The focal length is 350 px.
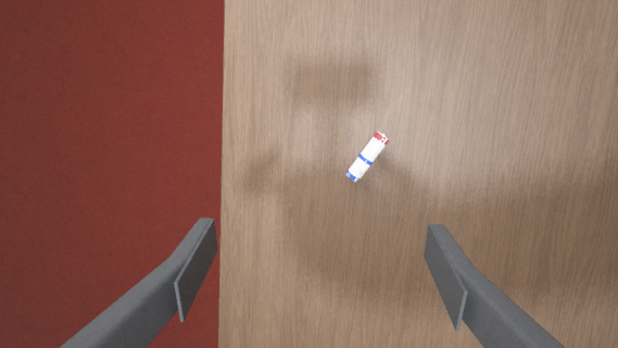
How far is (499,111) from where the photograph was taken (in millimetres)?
391

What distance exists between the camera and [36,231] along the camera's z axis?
1458 millimetres

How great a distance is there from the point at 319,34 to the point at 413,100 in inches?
5.37

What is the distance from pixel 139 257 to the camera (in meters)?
1.390

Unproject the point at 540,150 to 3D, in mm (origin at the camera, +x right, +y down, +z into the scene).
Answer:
(263, -27, 391)

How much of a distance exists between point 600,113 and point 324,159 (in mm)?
309

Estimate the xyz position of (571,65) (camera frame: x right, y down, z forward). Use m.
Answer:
(0.284, -0.117, 0.370)

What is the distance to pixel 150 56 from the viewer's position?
1226 millimetres

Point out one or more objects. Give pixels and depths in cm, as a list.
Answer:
- battery [367,157]: 41.0 cm

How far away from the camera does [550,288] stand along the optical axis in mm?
418

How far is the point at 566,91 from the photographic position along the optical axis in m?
0.375

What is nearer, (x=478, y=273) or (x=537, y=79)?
(x=478, y=273)

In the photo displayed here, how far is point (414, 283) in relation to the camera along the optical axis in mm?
447

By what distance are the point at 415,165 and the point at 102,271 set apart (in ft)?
4.796

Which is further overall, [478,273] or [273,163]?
[273,163]

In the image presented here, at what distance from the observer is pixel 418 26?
15.36 inches

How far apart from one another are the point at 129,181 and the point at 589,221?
1376mm
